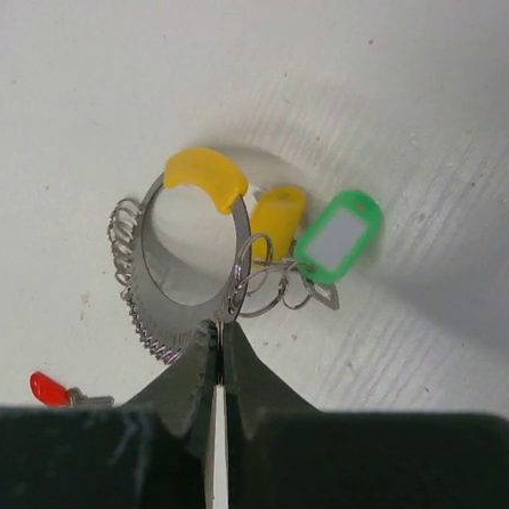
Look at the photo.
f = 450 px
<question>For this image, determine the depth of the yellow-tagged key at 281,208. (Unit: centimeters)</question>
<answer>19.3</answer>
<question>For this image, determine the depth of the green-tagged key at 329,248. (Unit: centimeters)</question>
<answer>18.6</answer>
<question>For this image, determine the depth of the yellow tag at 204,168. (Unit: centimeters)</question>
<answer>20.3</answer>
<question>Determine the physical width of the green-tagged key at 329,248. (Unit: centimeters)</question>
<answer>2.3</answer>
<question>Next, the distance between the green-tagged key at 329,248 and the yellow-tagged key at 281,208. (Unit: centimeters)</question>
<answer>2.7</answer>
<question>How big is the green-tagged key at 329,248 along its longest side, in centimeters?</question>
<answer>4.2</answer>
